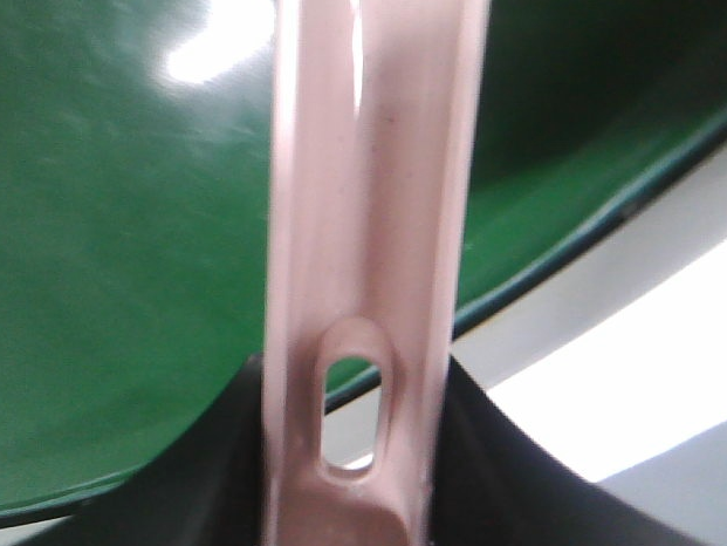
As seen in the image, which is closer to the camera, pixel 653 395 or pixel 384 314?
pixel 384 314

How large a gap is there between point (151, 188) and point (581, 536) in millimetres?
180

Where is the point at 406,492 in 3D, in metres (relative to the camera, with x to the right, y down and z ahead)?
(0.005, 0.026, 0.071)

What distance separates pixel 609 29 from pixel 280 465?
0.145 m

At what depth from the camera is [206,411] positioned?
89 mm

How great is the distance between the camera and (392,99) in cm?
10.1

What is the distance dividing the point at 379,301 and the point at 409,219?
0.016 meters

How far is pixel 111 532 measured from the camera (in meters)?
0.062

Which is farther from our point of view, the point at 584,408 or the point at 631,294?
the point at 584,408

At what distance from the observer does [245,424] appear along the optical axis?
0.086 meters

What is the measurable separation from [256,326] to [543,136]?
132 millimetres

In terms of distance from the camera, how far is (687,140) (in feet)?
0.563

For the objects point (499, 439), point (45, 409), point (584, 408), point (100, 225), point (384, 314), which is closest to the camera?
point (499, 439)

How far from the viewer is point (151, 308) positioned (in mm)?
237

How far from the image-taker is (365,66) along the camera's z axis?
100 millimetres

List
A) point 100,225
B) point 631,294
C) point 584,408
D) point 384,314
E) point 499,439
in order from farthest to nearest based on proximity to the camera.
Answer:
1. point 100,225
2. point 584,408
3. point 631,294
4. point 384,314
5. point 499,439

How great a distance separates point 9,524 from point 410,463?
0.374 meters

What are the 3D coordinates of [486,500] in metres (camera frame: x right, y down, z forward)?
(0.014, 0.027, 0.070)

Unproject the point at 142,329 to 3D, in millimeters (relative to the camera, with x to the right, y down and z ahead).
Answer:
(-94, 24, 245)

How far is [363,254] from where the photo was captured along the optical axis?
0.104 meters

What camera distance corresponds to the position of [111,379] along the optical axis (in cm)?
26.6

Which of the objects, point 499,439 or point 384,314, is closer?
point 499,439

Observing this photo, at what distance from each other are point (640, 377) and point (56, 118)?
8.00 inches
